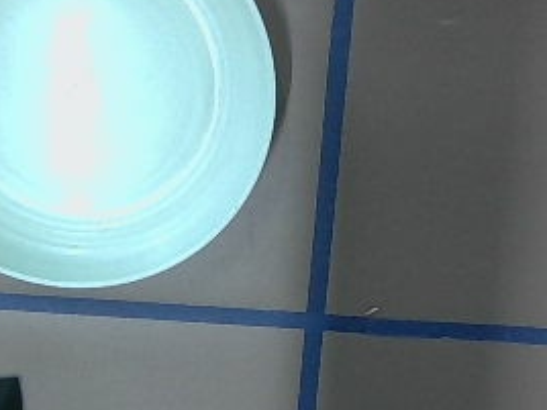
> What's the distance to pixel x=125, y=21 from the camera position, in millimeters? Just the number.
456
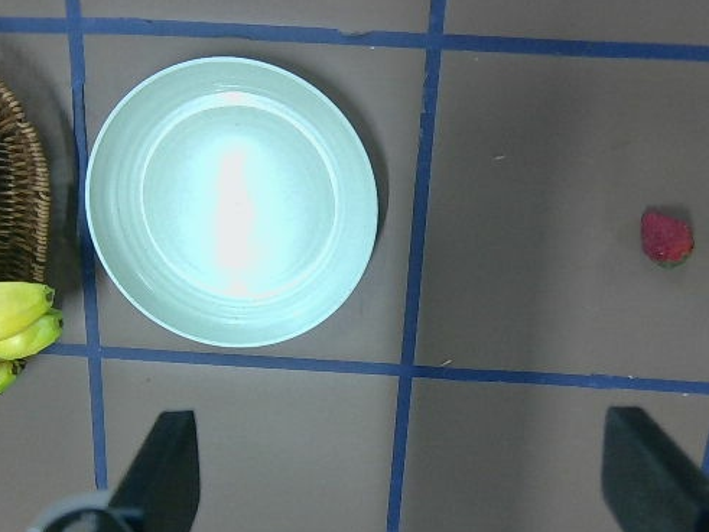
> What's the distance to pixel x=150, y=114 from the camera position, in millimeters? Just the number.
445
